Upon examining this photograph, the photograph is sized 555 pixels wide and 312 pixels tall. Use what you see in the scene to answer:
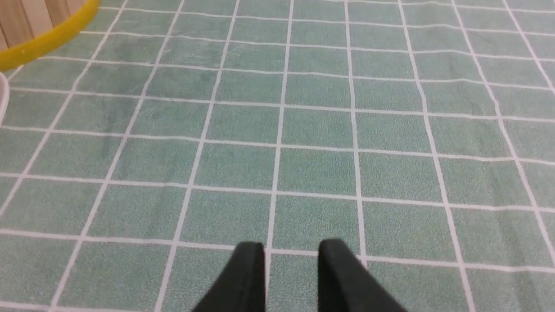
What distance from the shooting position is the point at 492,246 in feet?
0.83

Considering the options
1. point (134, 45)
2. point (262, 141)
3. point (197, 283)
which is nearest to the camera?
point (197, 283)

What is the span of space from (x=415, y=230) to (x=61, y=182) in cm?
19.3

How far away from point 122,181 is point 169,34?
15.7 centimetres

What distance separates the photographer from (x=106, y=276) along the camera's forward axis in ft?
0.79

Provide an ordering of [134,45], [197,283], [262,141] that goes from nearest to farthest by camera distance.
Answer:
[197,283] → [262,141] → [134,45]

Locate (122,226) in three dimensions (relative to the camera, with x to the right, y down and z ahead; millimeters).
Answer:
(-79, 36, 262)

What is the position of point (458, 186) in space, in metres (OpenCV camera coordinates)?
(0.099, 0.017, 0.282)

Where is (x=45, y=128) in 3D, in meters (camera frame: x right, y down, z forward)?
(-0.144, -0.017, 0.316)

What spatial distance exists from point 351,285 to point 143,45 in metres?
0.33

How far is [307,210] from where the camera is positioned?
0.27 m

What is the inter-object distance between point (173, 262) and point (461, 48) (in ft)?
0.87

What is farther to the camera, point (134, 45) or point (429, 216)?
point (134, 45)

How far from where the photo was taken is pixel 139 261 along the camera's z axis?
0.25 m

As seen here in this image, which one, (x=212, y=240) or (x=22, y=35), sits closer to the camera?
(x=212, y=240)

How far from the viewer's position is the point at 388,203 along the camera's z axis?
10.76 inches

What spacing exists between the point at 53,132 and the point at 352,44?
0.22 metres

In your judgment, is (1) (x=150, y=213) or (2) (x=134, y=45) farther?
(2) (x=134, y=45)

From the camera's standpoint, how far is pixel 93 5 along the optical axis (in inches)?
16.15

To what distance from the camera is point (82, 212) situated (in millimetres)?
268

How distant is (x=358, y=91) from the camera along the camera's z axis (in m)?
0.34

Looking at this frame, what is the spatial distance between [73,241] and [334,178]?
141 mm

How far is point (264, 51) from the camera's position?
379mm
